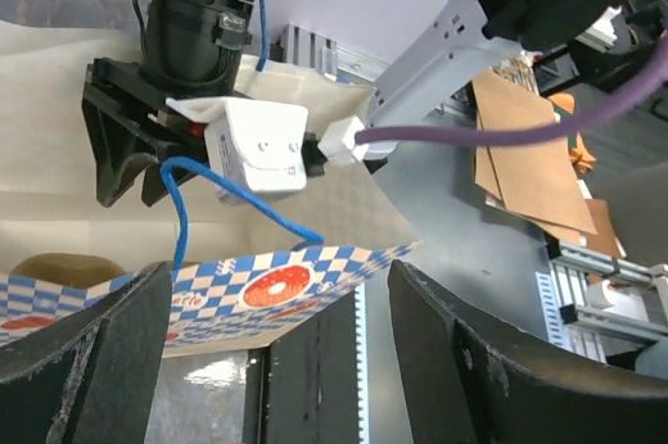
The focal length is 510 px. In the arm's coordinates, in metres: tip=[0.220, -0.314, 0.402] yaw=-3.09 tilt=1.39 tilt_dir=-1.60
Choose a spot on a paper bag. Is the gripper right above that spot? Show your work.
Paper bag: pixel (21, 199)
Spot straight below the gripper: (107, 414)
Error right in the image ≈ -0.111 m
Error up in the image ≈ 0.173 m
Image right, in the arm's axes = (cos(yaw), sin(yaw)) = (cos(-3.09), sin(-3.09)) = (-0.999, -0.052)
Image up, in the arm's axes = (-sin(yaw), cos(yaw)) = (0.052, -0.999)
Move = error right × image right + error up × image up = -0.111 × (-0.999, -0.052) + 0.173 × (0.052, -0.999) = (0.120, -0.167) m
New position = tip + move = (0.220, -0.314) + (0.120, -0.167) = (0.340, -0.481) m
Distance to move = √(0.120² + (-0.167)²) = 0.206 m
Lined up (within 0.02 m)? 0.206 ≥ 0.02, so no
